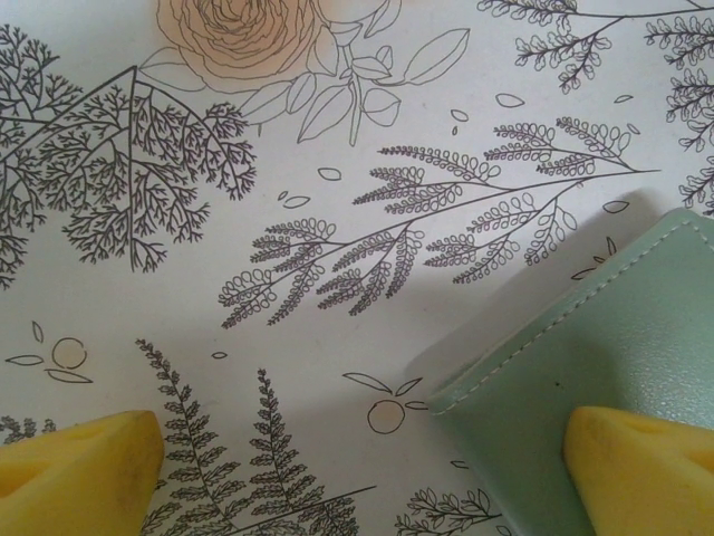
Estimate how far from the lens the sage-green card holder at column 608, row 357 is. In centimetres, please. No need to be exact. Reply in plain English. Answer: The z-distance from the camera to the sage-green card holder at column 608, row 357 is 9 centimetres.
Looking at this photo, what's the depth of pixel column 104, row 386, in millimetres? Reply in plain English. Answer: Pixel column 104, row 386 has a depth from the camera of 98 millimetres.
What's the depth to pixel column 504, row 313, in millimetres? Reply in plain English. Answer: From the lens, pixel column 504, row 313 is about 104 millimetres away.
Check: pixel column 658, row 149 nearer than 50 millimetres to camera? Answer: Nope.
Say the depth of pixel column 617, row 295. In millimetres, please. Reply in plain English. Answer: Relative to the camera, pixel column 617, row 295 sits at a depth of 93 millimetres.
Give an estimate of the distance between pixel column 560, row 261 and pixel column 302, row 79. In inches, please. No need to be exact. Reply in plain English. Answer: The estimated distance from pixel column 302, row 79 to pixel column 560, row 261 is 3 inches.
